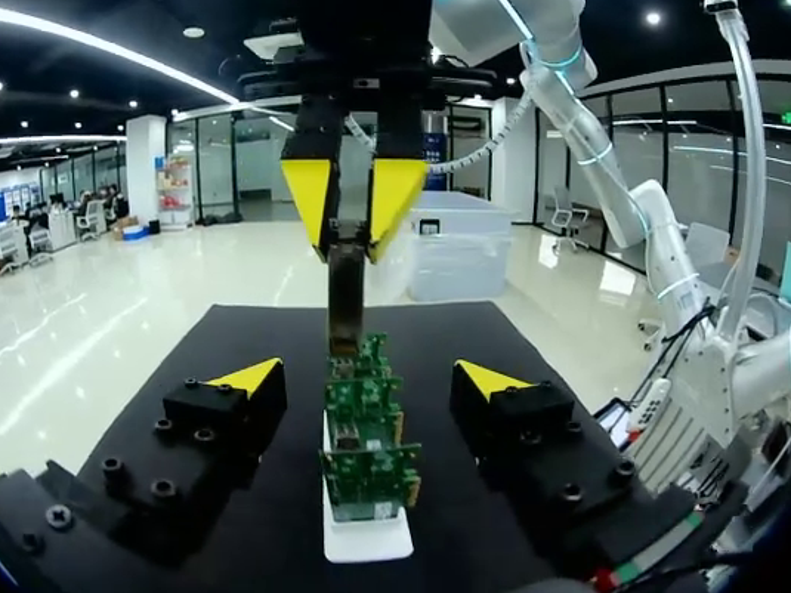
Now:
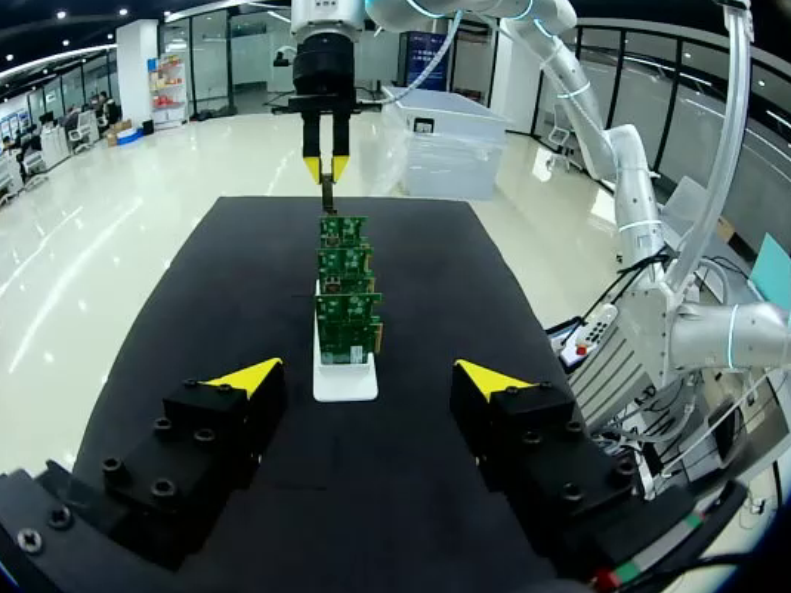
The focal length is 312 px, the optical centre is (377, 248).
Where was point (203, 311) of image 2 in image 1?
hidden
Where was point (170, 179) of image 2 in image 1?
[174, 282]
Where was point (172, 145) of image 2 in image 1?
[177, 248]
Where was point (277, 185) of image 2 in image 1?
[283, 295]
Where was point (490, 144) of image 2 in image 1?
[497, 237]
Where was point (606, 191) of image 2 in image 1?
[617, 263]
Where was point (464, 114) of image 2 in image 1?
[469, 210]
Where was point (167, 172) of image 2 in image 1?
[172, 274]
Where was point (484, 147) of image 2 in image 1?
[491, 241]
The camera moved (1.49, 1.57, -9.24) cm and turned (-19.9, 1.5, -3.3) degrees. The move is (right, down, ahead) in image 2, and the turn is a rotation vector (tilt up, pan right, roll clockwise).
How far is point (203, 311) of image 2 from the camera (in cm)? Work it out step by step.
In image 1: hidden, so can't triangulate
Depth by eye ≈ 44.6 cm
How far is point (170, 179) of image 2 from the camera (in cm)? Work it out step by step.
In image 1: (174, 282)
Lens distortion: too large to triangulate
Depth by eye ≈ 272.7 cm
